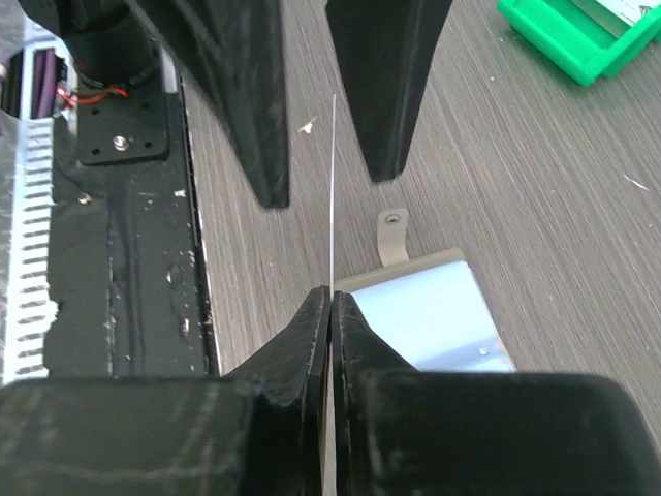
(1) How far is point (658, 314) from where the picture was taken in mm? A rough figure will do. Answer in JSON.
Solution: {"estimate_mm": 338}
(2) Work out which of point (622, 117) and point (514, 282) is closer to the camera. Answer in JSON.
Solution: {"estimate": "point (514, 282)"}
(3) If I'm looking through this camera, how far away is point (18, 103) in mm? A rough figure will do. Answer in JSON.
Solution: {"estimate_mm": 378}
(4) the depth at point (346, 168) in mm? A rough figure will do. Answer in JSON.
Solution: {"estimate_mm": 373}
